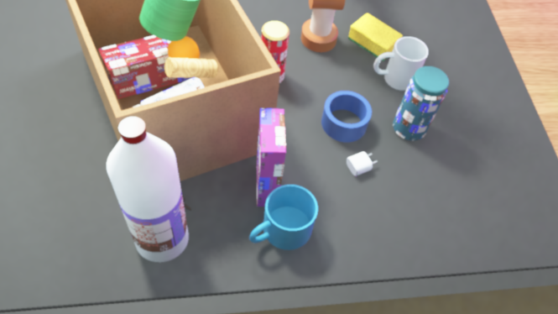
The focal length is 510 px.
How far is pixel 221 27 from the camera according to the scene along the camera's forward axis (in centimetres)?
102.0

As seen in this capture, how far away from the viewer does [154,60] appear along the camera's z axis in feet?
3.28

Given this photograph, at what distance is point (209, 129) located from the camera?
87.3 centimetres

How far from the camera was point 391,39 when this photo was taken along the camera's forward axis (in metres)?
1.16

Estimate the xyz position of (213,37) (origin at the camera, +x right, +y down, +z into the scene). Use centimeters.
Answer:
(-13.6, -25.0, 110.1)

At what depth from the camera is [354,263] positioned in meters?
0.89

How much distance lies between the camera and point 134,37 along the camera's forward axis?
1.14 metres

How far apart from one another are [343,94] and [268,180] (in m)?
0.29

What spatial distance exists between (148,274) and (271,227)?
0.21 meters

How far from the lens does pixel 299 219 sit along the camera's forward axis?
926mm

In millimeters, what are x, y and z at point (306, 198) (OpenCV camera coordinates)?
(48, 72, 892)

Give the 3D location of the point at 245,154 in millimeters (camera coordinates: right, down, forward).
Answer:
(-63, -4, 986)

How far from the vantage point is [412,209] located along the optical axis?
3.148 feet

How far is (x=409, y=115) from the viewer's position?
994 mm

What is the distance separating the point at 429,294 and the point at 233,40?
617mm

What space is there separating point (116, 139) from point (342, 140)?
1.431ft
